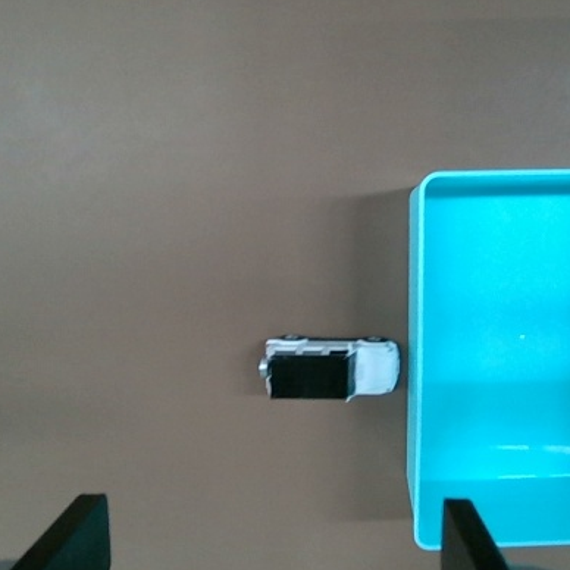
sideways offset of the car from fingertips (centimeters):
right: 2.3
